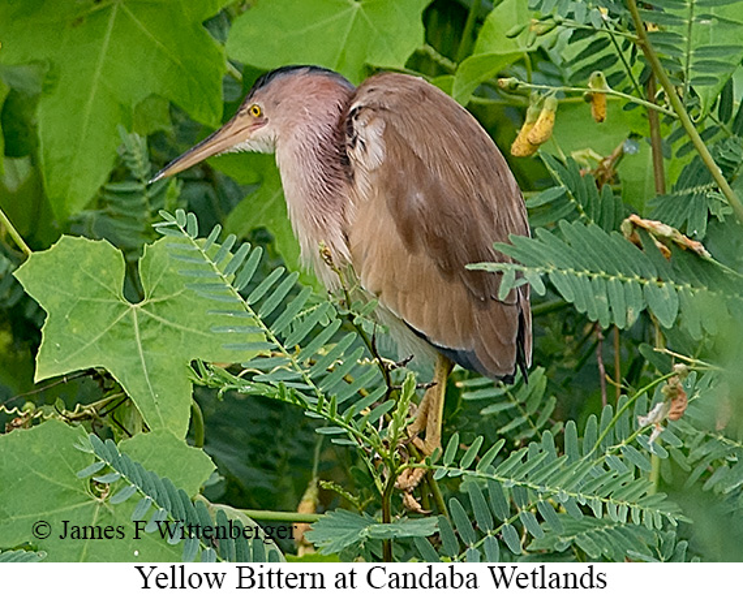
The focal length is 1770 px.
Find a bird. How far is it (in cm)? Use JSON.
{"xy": [395, 214], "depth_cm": 78.9}
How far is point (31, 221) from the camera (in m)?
0.956
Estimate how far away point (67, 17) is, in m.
0.878
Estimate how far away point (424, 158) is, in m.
0.781
